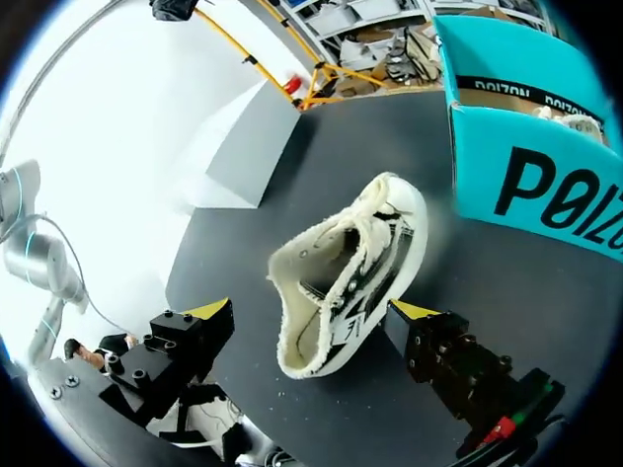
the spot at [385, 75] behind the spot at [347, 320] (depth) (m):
1.217
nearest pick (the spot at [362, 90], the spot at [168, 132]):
spot at [168, 132]
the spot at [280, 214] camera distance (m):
0.384
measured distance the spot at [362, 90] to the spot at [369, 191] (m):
1.918
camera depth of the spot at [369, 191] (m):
0.193
